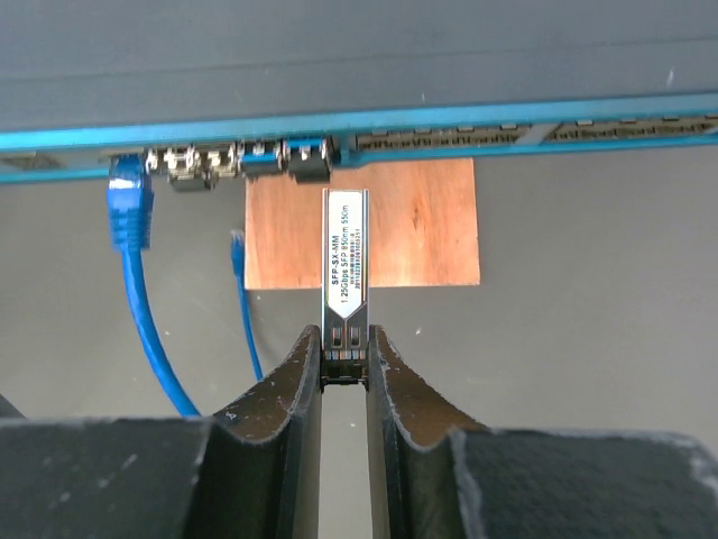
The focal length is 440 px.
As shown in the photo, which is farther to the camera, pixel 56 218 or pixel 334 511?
pixel 56 218

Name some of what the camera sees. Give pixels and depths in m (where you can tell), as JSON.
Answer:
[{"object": "wooden board", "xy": [421, 225], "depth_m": 0.422}, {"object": "blue cable", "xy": [135, 281]}, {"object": "silver labelled plug", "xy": [344, 253], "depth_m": 0.123}]

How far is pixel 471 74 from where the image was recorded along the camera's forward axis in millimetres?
127

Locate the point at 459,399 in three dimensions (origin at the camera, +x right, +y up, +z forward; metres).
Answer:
(0.094, -0.118, 0.411)

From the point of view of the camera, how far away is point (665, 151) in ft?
1.445

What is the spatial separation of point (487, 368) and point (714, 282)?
0.241 meters

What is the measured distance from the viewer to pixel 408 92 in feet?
0.418

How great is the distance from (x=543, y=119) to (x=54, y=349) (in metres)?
0.463

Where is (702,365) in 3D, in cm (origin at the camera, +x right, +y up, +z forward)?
(33.0, -8.8, 41.7)

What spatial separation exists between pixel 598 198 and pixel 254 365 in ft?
1.222

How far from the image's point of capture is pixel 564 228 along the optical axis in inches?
16.95

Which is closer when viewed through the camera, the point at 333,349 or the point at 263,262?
the point at 333,349

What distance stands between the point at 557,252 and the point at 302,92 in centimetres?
36.8

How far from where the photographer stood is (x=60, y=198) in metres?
0.432

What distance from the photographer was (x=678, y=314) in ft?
1.385

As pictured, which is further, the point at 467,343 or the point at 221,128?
the point at 467,343

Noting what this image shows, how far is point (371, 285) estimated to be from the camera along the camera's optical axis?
0.414 m

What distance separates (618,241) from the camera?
430 millimetres
